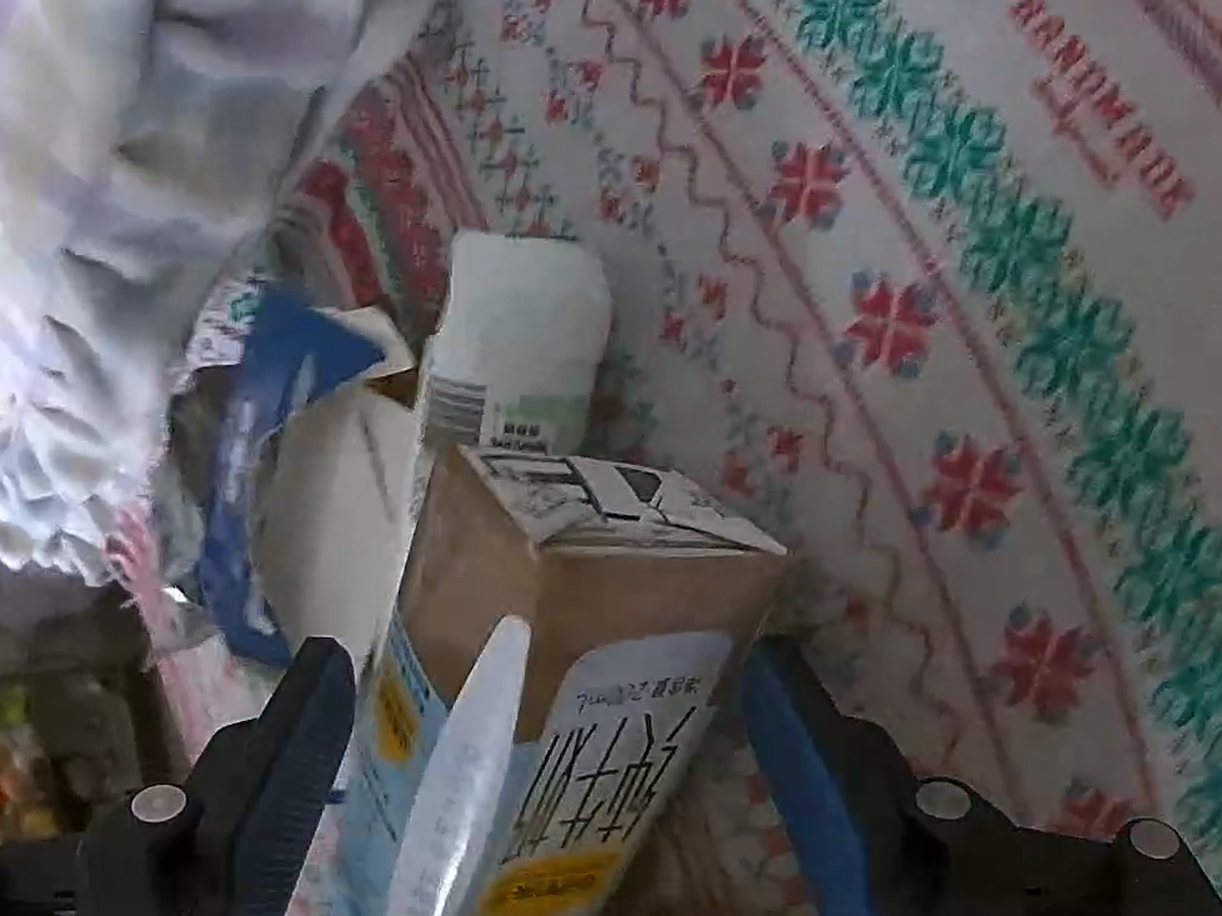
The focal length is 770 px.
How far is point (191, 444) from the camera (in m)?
0.219
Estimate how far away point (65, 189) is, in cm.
17.8
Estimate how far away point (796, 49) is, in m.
0.117
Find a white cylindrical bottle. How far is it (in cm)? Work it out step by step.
Location: (512, 338)
Edges: (429, 339), (602, 356)
Span in pixels = sqrt((602 - 429)^2 + (356 - 339)^2) = 174 px
True span ≈ 3.0 cm
Depth = focal length * true span / span in pixels = 770 * 3.0 / 174 = 13.3 cm
